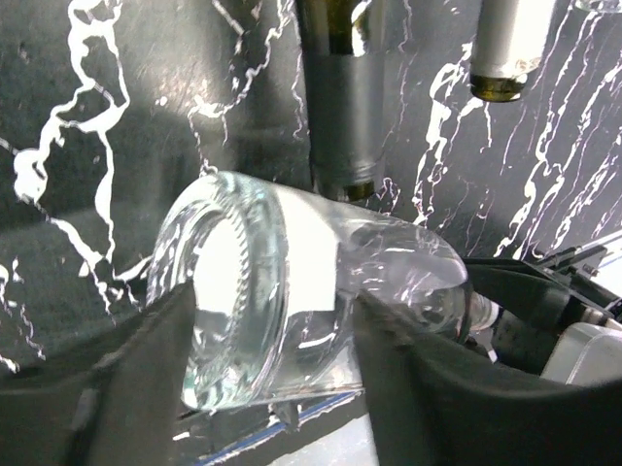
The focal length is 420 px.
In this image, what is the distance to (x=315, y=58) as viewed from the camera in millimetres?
137

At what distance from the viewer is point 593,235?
0.538m

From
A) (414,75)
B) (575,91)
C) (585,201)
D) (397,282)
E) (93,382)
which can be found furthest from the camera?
(585,201)

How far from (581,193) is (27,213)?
488 millimetres

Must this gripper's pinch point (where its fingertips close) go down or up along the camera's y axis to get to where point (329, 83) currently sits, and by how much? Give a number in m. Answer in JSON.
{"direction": "up", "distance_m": 0.069}

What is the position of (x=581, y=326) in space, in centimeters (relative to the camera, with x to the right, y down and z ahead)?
(9.9, 3.4, 16.0)

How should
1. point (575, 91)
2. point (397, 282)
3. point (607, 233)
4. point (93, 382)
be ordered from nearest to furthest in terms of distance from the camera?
1. point (93, 382)
2. point (397, 282)
3. point (575, 91)
4. point (607, 233)

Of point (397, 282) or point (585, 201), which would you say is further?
point (585, 201)

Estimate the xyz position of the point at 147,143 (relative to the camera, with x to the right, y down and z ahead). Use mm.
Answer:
(-68, -37, 169)

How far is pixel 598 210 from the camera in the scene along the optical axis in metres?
0.502

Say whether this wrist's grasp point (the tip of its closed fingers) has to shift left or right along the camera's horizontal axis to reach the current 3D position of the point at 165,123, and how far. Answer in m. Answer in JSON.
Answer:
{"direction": "left", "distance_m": 0.045}

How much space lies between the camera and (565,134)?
0.365 m

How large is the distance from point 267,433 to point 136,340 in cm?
29.6

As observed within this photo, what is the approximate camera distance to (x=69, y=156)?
0.505 ft

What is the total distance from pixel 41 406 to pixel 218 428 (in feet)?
0.941

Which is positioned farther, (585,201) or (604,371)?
(585,201)

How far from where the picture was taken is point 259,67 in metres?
0.180

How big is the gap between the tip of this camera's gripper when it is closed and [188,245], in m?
0.038

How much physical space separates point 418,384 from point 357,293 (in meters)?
0.066

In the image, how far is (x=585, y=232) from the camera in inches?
20.38

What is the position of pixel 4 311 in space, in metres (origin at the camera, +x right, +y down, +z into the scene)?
(-0.132, 0.034, 0.170)

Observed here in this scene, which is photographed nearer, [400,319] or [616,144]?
[400,319]

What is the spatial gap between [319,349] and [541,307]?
0.117 meters

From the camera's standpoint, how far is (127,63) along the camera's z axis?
0.490 ft

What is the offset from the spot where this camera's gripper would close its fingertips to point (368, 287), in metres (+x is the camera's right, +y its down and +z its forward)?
(0.036, 0.001, 0.012)

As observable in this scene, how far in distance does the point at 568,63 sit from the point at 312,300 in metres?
0.286

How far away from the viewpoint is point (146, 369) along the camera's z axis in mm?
100
